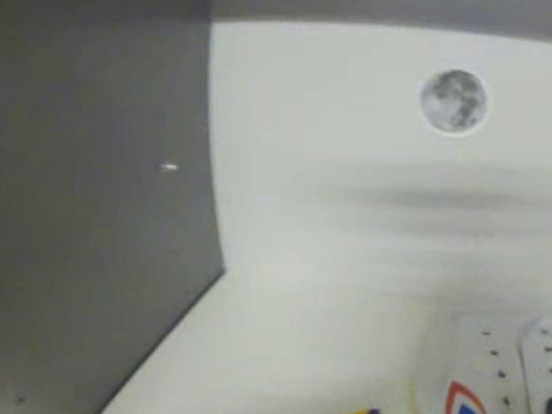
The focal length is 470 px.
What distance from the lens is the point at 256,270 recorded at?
1.143ft

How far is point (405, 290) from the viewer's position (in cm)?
30.7

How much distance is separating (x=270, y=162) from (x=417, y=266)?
0.414 ft

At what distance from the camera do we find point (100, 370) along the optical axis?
0.229 meters

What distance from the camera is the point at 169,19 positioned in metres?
0.240

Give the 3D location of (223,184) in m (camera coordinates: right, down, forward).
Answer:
(-0.038, -0.017, 0.326)

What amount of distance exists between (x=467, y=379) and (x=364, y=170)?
0.153 m

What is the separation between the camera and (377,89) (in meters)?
0.254

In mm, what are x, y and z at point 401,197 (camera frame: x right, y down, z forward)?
(79, -7, 278)

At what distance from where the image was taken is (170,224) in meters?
0.290

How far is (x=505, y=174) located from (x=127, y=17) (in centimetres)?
23.9

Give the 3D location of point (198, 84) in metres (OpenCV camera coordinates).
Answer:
(-0.055, -0.086, 0.287)

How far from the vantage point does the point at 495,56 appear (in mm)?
219

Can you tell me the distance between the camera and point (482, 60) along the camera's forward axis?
8.78 inches

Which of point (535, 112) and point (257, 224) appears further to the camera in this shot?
point (257, 224)

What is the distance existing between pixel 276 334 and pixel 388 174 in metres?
0.145

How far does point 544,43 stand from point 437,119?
81mm

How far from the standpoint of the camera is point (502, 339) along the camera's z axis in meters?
0.222

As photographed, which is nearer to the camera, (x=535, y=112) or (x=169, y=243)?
(x=535, y=112)

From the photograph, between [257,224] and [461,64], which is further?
[257,224]

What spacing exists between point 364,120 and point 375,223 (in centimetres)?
7.7
